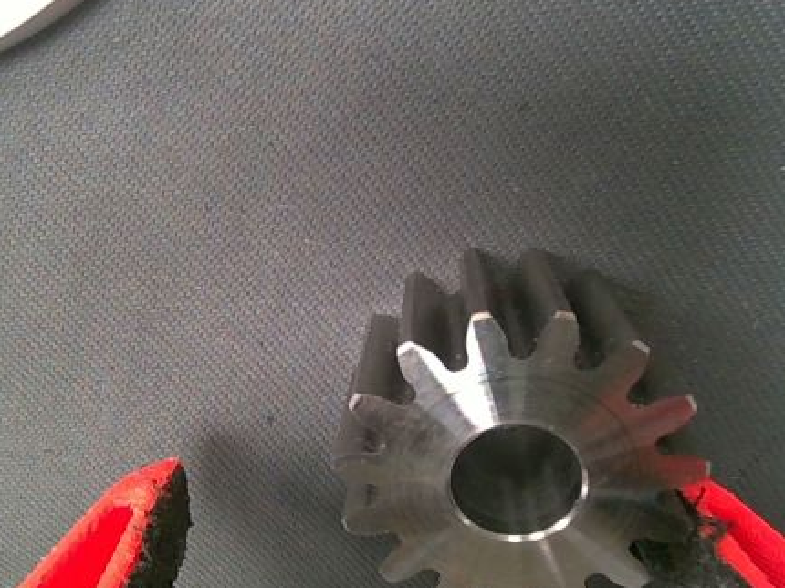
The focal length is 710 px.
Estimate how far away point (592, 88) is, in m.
0.09
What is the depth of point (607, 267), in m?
0.09
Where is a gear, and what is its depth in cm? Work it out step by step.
Position in the image: (499, 446)
Edge pixels: (352, 389), (675, 488)
Size in pixels = √((675 - 352)² + (488 - 389)²) = 338 px
True size ≈ 3.8 cm
Depth = focal length × true size / size in pixels = 710 × 3.8 / 338 = 8.0 cm
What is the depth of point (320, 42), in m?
0.09
